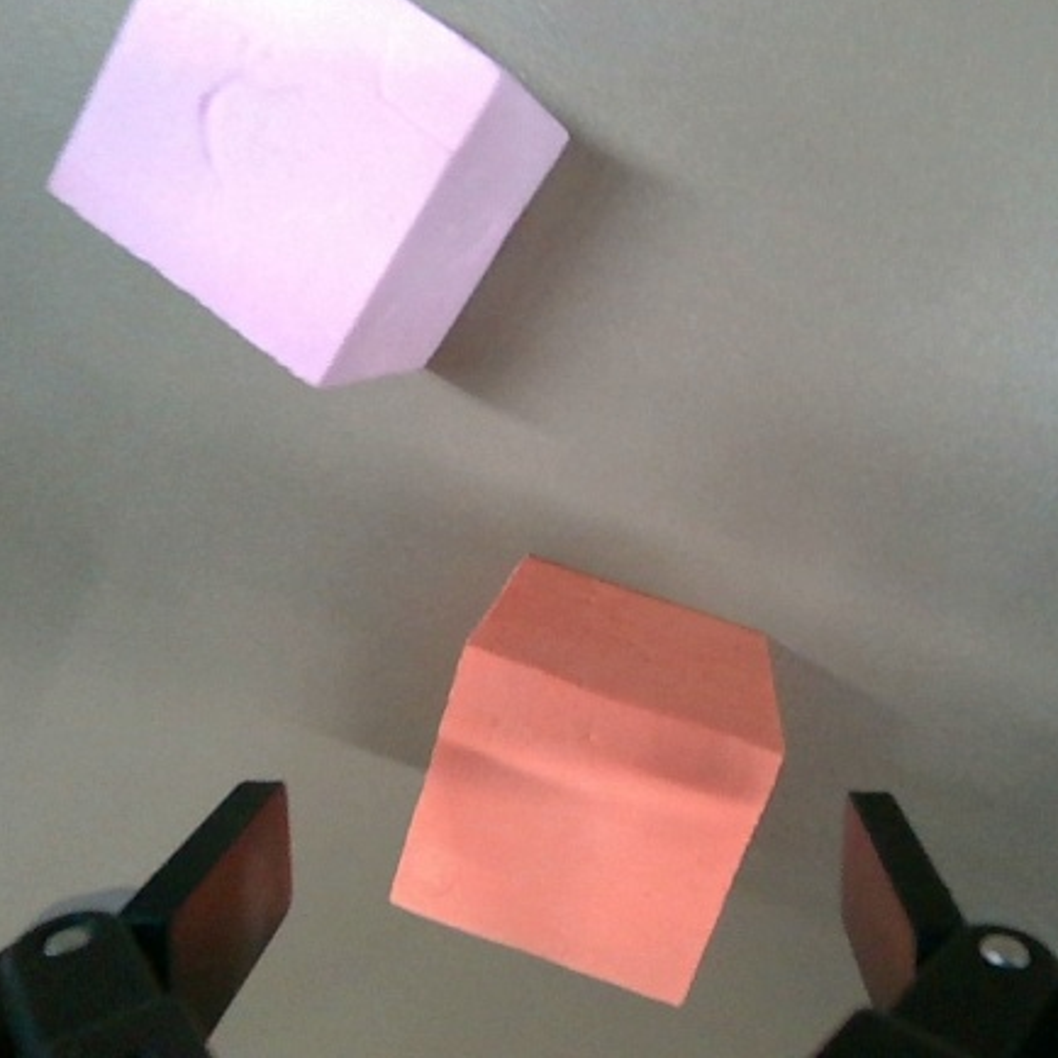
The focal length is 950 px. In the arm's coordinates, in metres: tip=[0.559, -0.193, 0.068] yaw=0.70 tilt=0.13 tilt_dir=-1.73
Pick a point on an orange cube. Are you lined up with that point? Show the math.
Orange cube: pixel (598, 778)
Spot straight below the gripper: (578, 803)
Error right in the picture ≈ 0.003 m
Error up in the picture ≈ 0.005 m
Picture right, in the arm's axes = (cos(yaw), sin(yaw)) = (cos(0.70), sin(0.70)) = (0.765, 0.644)
Picture up, in the arm's axes = (-sin(yaw), cos(yaw)) = (-0.644, 0.765)
Move = error right × picture right + error up × picture up = 0.003 × (0.765, 0.644) + 0.005 × (-0.644, 0.765) = (-0.001, 0.006) m
Goal = tip + move = (0.559, -0.193) + (-0.001, 0.006) = (0.558, -0.187) m
Length of the move = √((-0.001)² + 0.006²) = 0.006 m
Lined up (within 0.02 m)? 0.006 < 0.02, so yes
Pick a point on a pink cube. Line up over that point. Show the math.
Pink cube: pixel (305, 135)
Spot straight below the gripper: (578, 803)
Error right in the picture ≈ -0.043 m
Error up in the picture ≈ 0.121 m
Picture right, in the arm's axes = (cos(yaw), sin(yaw)) = (cos(0.70), sin(0.70)) = (0.765, 0.644)
Picture up, in the arm's axes = (-sin(yaw), cos(yaw)) = (-0.644, 0.765)
Move = error right × picture right + error up × picture up = -0.043 × (0.765, 0.644) + 0.121 × (-0.644, 0.765) = (-0.111, 0.065) m
Goal = tip + move = (0.559, -0.193) + (-0.111, 0.065) = (0.448, -0.128) m
Length of the move = √((-0.111)² + 0.065²) = 0.129 m
Lined up before the move (within 0.02 m)? 0.129 ≥ 0.02, so no
